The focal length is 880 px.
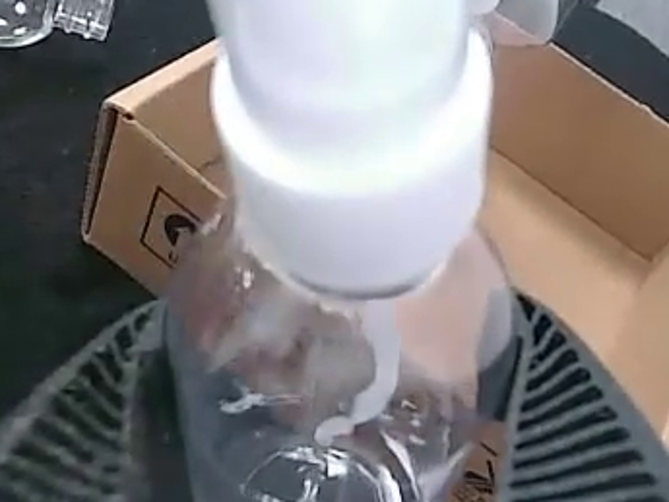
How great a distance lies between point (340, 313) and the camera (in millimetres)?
99

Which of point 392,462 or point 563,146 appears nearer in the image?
point 392,462

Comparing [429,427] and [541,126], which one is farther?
[541,126]

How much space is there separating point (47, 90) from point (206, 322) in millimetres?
178

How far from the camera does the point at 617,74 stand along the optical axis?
0.391 metres

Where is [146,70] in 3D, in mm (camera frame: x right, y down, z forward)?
(-61, -59, 283)

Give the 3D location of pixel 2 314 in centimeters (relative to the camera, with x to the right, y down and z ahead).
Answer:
(-8.1, 1.6, 21.7)

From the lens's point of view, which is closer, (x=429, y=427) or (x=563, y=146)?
(x=429, y=427)

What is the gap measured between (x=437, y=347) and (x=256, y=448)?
2.7 cm

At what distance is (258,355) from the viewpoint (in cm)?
10.6

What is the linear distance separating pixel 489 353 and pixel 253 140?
2.09 inches

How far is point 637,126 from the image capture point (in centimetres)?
29.1

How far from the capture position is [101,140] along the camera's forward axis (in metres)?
0.215

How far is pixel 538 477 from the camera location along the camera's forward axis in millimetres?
97

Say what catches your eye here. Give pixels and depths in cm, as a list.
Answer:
- cardboard box (631, 208): 30.9 cm

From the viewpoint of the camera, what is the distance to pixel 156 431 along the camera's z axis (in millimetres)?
112

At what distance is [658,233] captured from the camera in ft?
1.018

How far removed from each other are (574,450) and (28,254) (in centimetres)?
16.9
